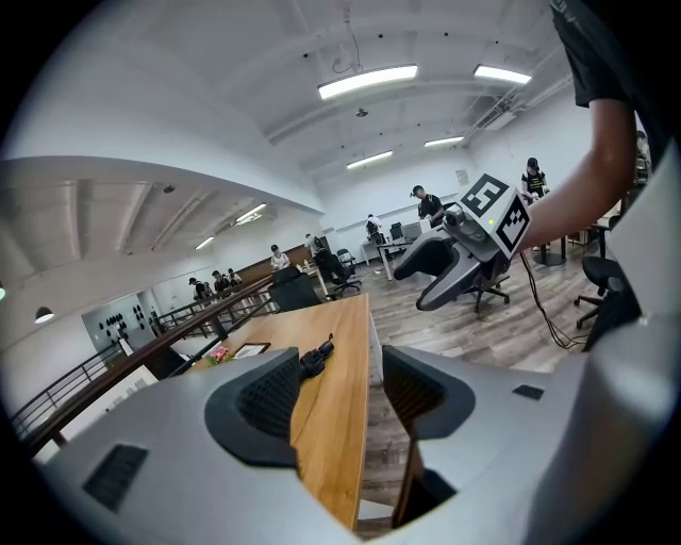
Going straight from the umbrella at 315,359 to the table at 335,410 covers 17.5 cm.
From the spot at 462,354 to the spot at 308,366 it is 126.8 cm.
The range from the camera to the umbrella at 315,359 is 46.5 cm.
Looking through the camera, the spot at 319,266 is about 320.8 cm away.
